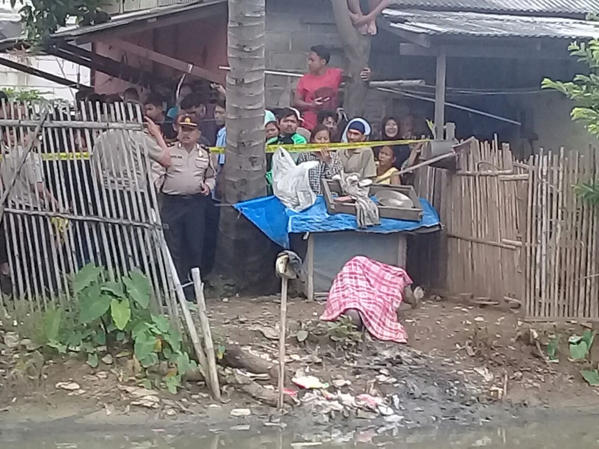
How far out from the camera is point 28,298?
7844 millimetres

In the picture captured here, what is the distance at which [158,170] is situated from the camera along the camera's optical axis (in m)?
9.27

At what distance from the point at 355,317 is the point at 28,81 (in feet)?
67.3

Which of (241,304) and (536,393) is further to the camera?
(241,304)

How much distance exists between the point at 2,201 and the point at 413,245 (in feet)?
15.2

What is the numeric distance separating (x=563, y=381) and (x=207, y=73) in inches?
237

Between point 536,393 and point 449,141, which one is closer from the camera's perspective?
point 536,393

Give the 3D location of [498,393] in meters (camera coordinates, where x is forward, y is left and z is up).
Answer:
(7.70, -1.57, -1.33)

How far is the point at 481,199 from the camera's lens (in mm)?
9773

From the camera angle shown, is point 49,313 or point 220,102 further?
point 220,102

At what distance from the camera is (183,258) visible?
382 inches

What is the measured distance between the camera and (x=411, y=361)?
316 inches

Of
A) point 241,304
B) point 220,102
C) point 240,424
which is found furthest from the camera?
point 220,102

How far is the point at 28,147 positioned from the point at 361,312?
3.09 m

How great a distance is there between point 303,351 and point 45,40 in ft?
23.5

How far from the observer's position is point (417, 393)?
7574mm

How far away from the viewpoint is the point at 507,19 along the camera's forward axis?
1273 centimetres

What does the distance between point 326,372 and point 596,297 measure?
2.65m

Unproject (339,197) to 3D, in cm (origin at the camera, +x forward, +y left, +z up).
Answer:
(971, -39, 27)

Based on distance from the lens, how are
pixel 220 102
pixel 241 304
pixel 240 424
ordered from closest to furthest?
pixel 240 424
pixel 241 304
pixel 220 102

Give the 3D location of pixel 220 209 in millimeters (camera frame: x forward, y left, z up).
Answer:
(9836, 801, 149)

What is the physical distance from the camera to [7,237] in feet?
25.9

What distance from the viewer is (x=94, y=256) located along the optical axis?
25.7 feet
